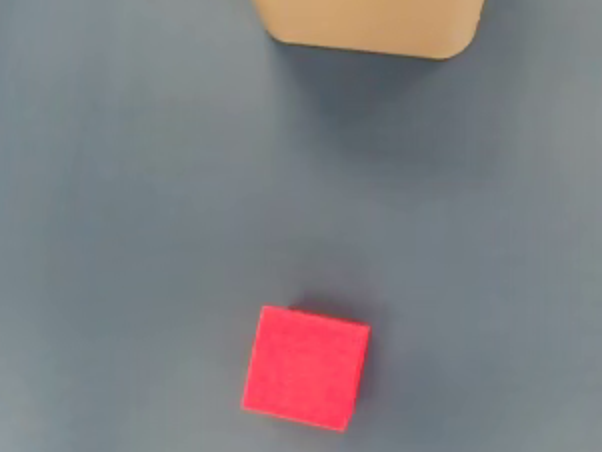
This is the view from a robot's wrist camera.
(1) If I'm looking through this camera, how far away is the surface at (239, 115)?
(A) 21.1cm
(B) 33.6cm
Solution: (A)
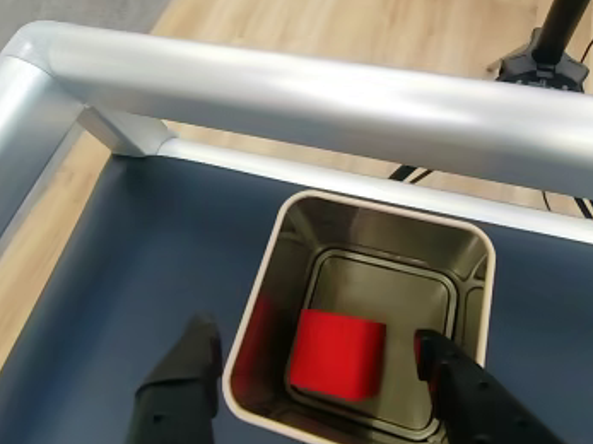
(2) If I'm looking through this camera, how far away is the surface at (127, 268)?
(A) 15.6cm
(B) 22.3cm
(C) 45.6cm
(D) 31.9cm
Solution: (B)
